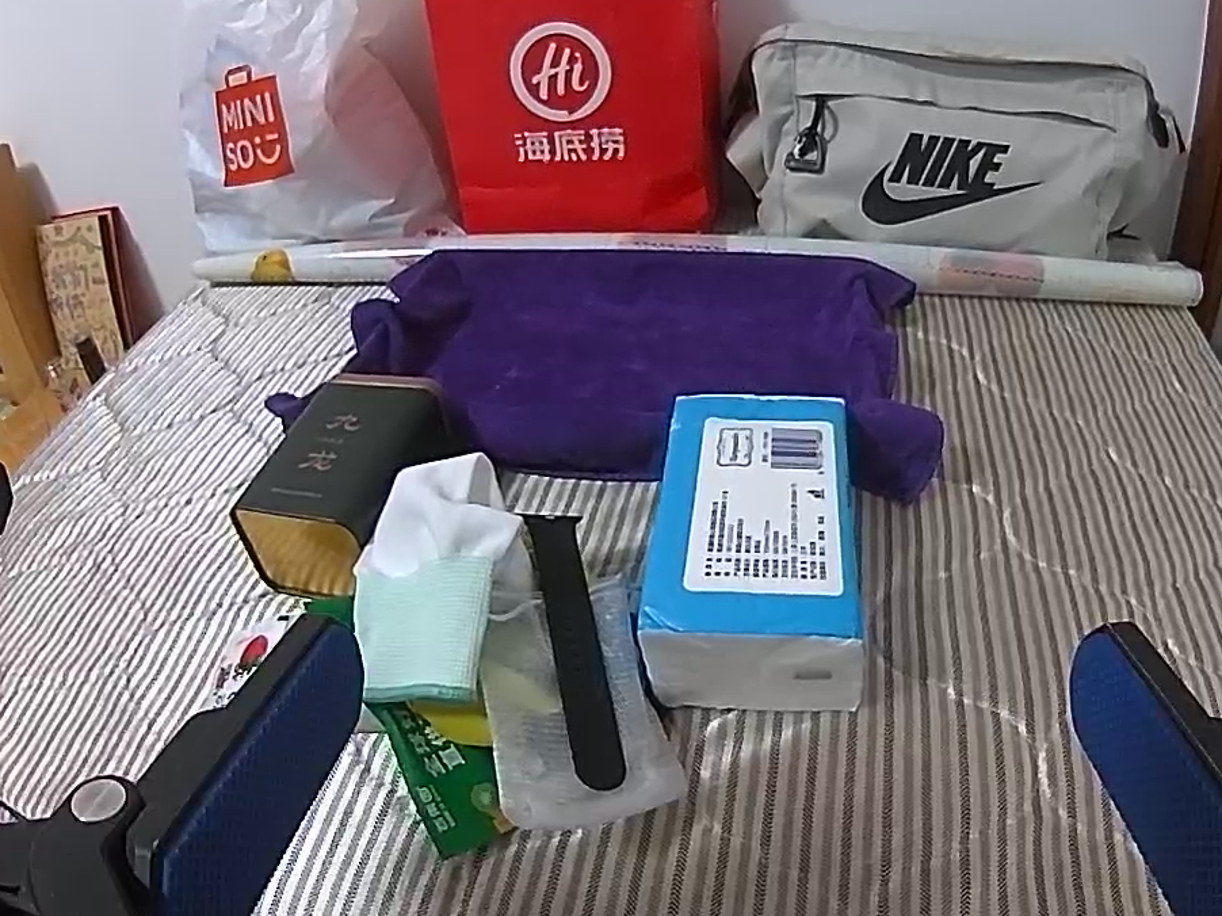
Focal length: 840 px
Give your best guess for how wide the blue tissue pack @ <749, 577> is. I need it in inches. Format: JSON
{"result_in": 3.5}
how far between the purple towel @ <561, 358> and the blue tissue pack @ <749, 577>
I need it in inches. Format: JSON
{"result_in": 11.2}
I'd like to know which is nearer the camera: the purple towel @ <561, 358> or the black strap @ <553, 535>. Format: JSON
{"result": "black strap"}
